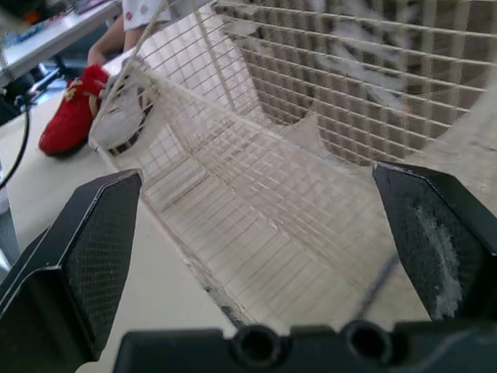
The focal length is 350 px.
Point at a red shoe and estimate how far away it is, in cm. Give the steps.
Location: (67, 131)
Opposite edges: (54, 156), (100, 67)
Size in pixels = √((100 - 54)² + (156 - 67)²) = 100 px
True size ≈ 15.4 cm
Distance from the camera = focal length · true size / size in pixels = 350 · 15.4 / 100 = 53.9 cm
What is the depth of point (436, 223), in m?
0.071
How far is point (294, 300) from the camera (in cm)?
25.4
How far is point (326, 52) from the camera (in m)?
0.217
